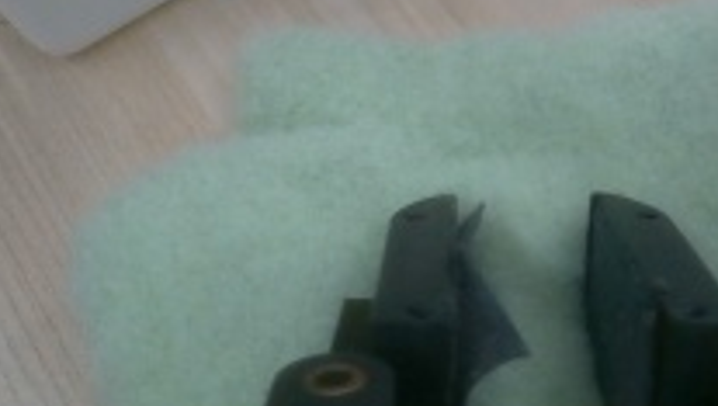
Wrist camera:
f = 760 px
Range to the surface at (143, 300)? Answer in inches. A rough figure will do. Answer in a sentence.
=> The distance from the camera to the surface at (143, 300) is 5 in.
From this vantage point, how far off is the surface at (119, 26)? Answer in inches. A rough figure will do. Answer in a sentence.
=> The surface at (119, 26) appears at a camera distance of 6 in.
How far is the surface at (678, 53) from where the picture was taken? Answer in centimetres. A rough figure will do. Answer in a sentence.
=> The surface at (678, 53) is at a depth of 11 cm.
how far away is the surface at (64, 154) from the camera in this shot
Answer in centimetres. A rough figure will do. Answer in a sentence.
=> Along the camera's viewing axis, the surface at (64, 154) is 14 cm out.
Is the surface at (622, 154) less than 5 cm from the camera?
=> no
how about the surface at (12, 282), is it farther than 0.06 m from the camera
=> yes
